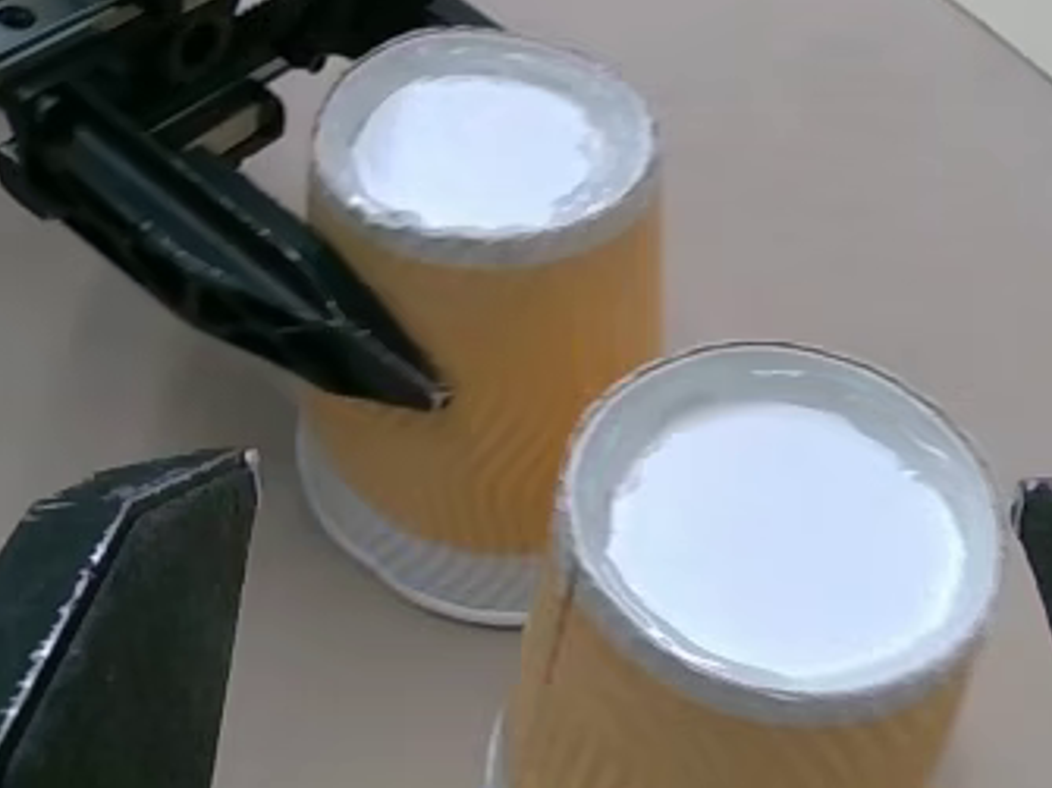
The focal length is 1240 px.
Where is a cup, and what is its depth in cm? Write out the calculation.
Position in the image: (777, 528)
Edge pixels: (529, 622), (947, 736)
Size in pixels = sqrt((947 - 529)^2 + (736 - 622)^2) = 433 px
Real size: about 5.6 cm
Depth = focal length * real size / size in pixels = 1240 * 5.6 / 433 = 16.0 cm
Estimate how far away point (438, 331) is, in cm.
19.2
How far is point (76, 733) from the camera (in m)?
0.07
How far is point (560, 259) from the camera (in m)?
0.19
